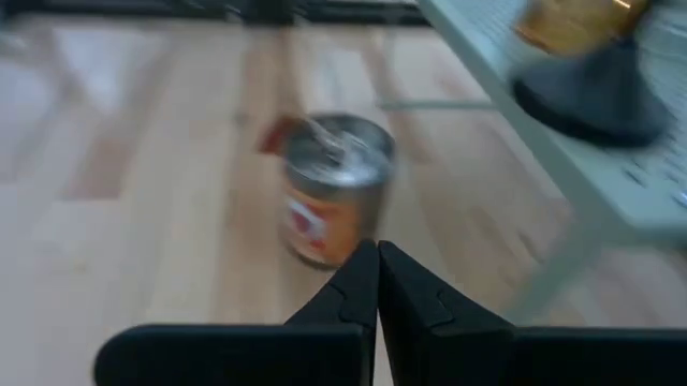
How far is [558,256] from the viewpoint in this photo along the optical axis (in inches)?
5.47

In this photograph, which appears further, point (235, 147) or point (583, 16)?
point (235, 147)

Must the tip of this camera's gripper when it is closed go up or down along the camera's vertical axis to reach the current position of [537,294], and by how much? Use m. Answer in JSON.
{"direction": "down", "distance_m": 0.024}

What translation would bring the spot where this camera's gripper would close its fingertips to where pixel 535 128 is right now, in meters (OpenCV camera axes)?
(0.070, -0.047, 0.040)

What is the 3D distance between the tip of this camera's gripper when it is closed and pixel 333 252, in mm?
139

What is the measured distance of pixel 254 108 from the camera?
1.327 feet

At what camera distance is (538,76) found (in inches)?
6.09

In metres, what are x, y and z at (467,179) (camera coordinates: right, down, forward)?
(0.121, -0.016, 0.348)

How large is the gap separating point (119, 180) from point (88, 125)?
0.10 metres

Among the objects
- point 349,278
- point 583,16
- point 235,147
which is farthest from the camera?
point 235,147

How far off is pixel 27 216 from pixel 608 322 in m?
0.44

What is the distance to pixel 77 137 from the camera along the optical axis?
0.34 m

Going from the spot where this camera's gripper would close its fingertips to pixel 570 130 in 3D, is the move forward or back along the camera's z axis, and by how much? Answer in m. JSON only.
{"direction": "forward", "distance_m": 0.032}

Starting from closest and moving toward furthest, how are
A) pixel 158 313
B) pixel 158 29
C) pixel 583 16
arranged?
pixel 583 16
pixel 158 313
pixel 158 29

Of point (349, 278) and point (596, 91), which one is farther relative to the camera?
point (596, 91)

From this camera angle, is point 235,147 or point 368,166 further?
point 235,147

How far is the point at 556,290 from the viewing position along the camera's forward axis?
141mm

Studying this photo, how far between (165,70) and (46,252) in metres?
0.28

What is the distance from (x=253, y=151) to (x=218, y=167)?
39 mm

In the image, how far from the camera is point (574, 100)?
0.465 ft

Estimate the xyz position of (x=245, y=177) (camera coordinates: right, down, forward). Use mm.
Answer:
(-92, -17, 323)

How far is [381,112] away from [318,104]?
7.7 cm

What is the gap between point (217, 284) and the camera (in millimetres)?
245

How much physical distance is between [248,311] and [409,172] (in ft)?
0.66

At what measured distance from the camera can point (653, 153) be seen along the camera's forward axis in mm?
138

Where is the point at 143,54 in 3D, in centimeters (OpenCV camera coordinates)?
(-27.5, -19.3, 47.5)

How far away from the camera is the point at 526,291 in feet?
0.52
